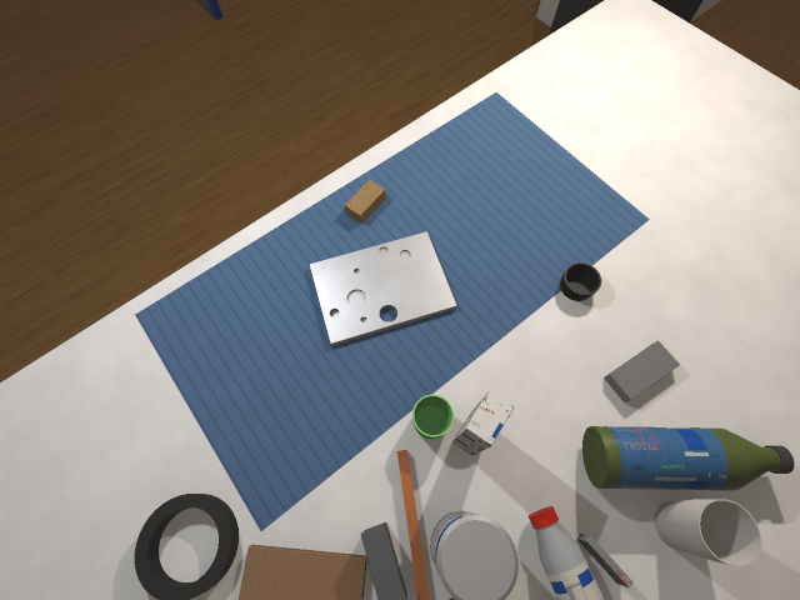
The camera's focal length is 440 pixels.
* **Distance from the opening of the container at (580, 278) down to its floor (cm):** 2
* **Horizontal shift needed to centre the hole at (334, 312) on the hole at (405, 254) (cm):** 13
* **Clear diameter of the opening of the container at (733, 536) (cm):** 6
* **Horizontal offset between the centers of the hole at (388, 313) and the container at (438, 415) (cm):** 15
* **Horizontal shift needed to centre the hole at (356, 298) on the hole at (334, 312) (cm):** 4
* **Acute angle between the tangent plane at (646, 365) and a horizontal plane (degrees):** 0
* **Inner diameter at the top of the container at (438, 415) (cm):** 4
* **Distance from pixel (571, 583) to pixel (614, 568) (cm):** 5
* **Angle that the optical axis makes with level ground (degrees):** 66
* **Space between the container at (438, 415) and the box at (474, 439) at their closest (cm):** 1
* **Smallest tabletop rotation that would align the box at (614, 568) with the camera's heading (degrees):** 40
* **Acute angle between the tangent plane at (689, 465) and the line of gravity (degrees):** 73
